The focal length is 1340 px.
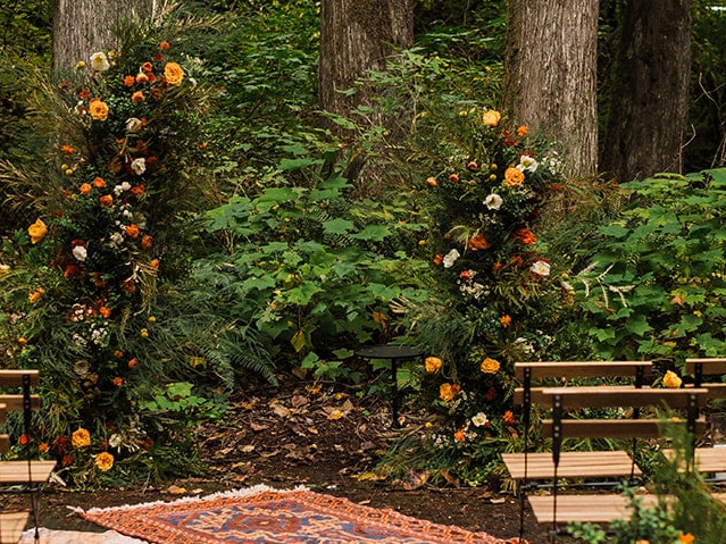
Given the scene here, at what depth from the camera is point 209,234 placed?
434 inches

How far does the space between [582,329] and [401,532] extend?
2.84m

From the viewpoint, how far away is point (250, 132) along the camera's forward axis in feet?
42.3

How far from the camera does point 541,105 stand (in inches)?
432

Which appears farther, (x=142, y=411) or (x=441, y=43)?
(x=441, y=43)

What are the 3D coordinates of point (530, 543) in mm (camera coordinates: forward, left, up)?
(6961, -866, -1412)

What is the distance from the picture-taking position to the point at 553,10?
1106 cm

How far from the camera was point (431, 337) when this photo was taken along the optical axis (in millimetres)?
8239

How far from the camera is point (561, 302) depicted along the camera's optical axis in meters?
8.25

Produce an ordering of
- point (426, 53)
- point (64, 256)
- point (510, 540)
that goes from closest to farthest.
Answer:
1. point (510, 540)
2. point (64, 256)
3. point (426, 53)

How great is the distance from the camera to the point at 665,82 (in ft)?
42.5

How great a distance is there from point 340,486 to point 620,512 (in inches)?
124

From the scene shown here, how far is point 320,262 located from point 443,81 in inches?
86.9

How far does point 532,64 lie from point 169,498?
504cm

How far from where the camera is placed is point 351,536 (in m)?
6.99

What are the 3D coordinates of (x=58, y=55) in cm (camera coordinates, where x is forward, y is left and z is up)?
(1030, 234, 167)

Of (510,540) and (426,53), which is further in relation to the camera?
(426,53)

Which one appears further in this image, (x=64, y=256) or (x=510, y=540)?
(x=64, y=256)

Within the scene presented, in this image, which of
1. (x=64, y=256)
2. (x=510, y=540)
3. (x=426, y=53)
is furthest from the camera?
(x=426, y=53)

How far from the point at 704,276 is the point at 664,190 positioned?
2.99ft

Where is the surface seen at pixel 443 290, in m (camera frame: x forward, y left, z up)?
(8.32, -0.50, -0.11)

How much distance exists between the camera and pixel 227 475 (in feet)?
28.0

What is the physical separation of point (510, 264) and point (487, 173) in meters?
0.57
